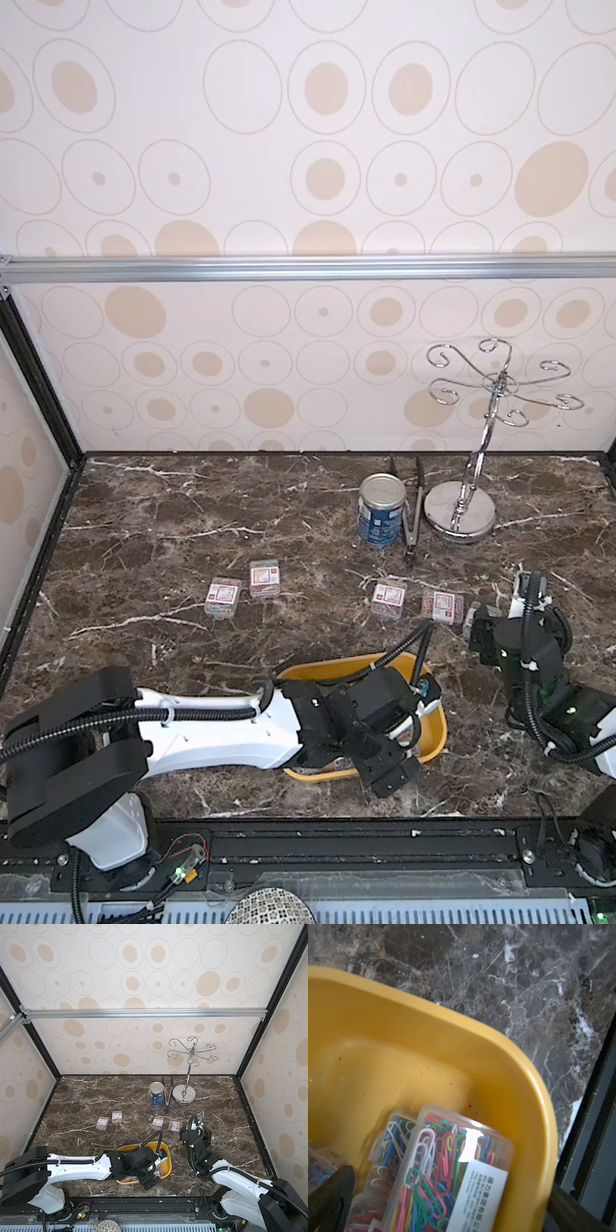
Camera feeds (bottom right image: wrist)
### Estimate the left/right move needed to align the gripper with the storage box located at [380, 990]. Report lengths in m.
0.026 m to the left, approximately.

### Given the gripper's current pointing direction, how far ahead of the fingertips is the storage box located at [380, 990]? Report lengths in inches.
1.0 in.

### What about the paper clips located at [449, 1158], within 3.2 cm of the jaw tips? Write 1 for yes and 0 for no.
1

